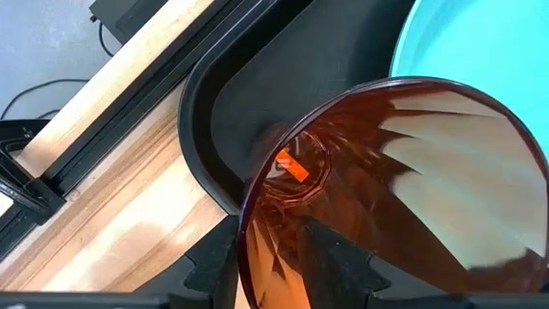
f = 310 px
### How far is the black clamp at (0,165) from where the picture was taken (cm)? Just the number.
20.2

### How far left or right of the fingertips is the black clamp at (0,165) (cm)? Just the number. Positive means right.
-17.0

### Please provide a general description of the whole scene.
The camera looks down on a light wooden work surface, with a transparent amber cup close to the gripper's jaws in the foreground. Behind the cup lie a black tray with rounded corners and part of a teal container. A black rail runs diagonally along the left side, with a grey area and dark cables beyond it.

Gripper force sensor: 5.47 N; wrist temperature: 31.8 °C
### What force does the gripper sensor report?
5.47 N

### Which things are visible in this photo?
The photo shows a transparent amber cup, a black tray, part of a teal container, a wooden surface, a black rail, some dark cables and the dark jaws of a gripper.

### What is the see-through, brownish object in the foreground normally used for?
It is normally used for holding a beverage to drink.

